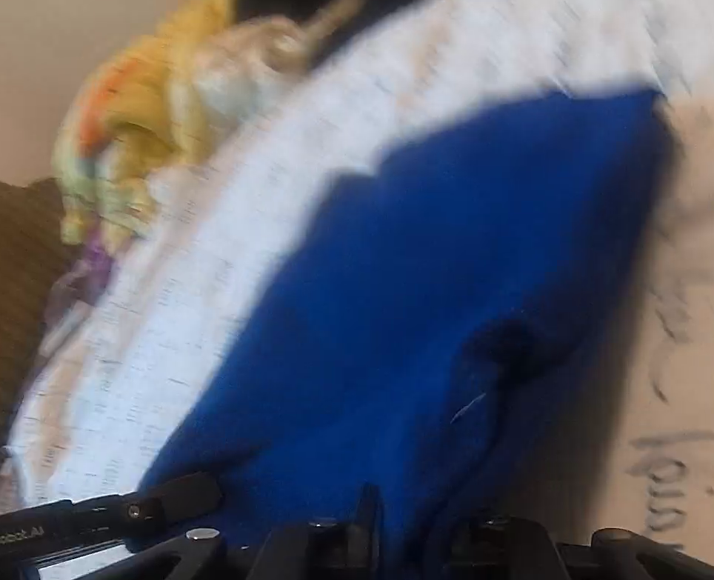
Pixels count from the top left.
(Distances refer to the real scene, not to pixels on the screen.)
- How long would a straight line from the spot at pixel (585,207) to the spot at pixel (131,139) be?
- 0.949 metres
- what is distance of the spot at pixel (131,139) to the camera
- 0.939 metres
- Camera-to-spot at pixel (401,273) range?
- 0.237 metres
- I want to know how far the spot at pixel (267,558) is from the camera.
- 0.077 metres
